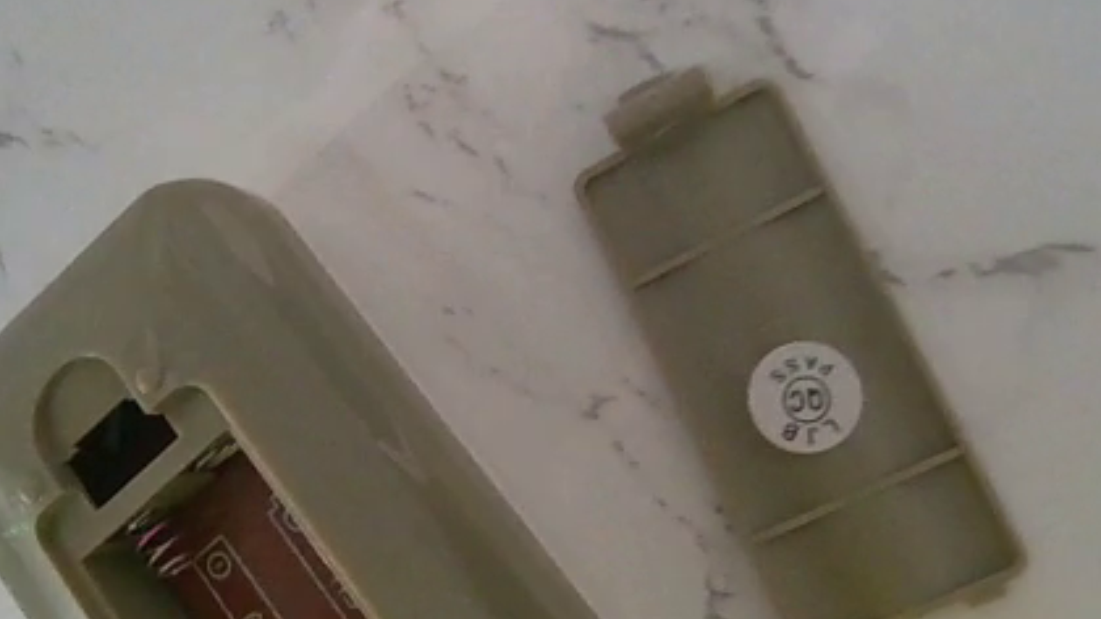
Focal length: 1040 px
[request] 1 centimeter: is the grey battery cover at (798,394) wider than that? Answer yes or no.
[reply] Yes
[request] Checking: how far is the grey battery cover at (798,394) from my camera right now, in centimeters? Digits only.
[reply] 10.5
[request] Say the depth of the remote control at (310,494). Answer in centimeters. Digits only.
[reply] 9.6
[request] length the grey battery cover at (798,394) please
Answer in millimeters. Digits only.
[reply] 62
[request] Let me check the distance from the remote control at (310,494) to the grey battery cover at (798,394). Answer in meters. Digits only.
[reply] 0.050
